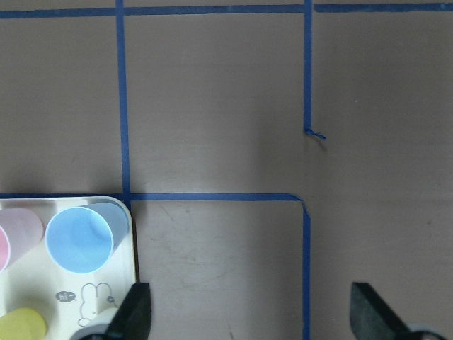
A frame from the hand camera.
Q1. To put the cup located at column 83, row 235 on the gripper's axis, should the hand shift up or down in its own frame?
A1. Move down.

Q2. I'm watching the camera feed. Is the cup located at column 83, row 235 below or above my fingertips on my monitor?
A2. In the photo, the cup located at column 83, row 235 is above the fingertips.

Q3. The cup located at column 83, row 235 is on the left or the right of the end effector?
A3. Should be left.

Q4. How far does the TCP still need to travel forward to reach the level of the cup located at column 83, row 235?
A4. Roughly 0.241m ahead of the tips.

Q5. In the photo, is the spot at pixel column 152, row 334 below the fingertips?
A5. Yes.

